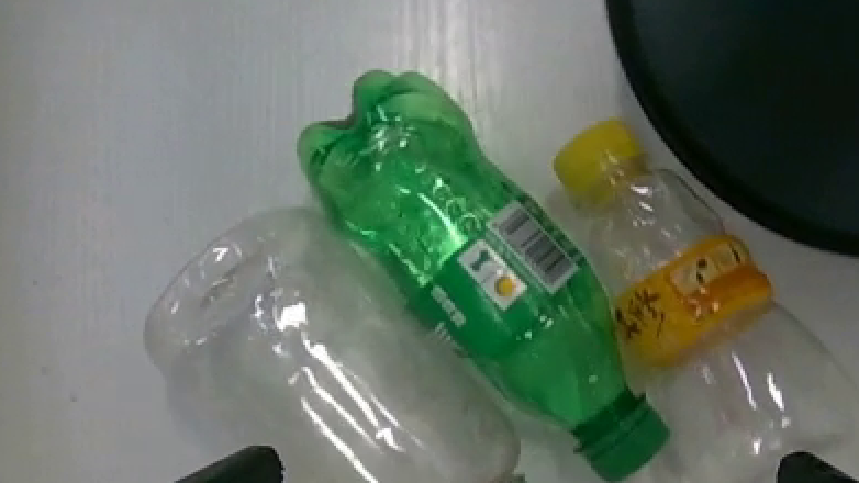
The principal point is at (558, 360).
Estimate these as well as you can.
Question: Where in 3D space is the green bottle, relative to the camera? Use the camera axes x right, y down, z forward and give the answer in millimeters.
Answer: (-25, -32, 273)

